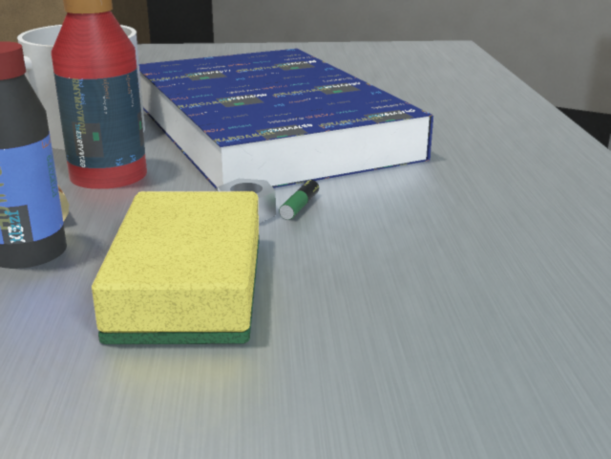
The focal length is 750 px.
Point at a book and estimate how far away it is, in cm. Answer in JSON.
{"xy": [281, 118], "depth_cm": 53.3}
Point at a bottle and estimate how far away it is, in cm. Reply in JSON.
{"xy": [98, 98], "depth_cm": 48.0}
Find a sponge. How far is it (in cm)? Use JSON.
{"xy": [180, 271], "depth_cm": 34.0}
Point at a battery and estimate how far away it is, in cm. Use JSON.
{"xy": [299, 199], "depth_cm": 46.9}
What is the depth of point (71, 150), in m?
0.501
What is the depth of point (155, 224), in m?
0.385
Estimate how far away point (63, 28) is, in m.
0.476
